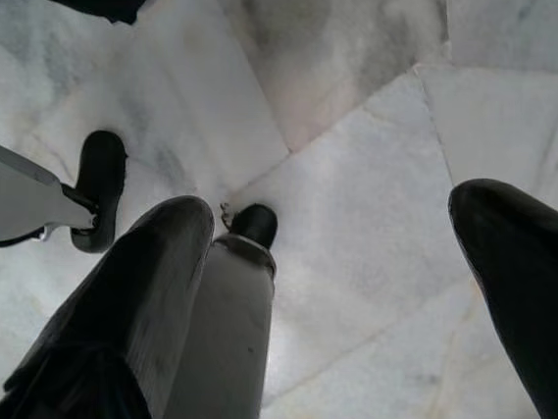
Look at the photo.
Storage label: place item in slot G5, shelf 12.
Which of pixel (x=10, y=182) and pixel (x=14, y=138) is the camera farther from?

Pixel (x=14, y=138).

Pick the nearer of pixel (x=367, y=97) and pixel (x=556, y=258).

Pixel (x=556, y=258).

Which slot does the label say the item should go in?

The item should go in slot G5.

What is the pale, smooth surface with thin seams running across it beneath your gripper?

It is a stone tiled floor.

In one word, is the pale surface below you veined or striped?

Veined

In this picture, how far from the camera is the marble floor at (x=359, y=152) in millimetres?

599 millimetres.

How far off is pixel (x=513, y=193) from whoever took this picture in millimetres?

85 millimetres.

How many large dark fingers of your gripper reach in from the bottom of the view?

Two large dark fingers reach in from the bottom.

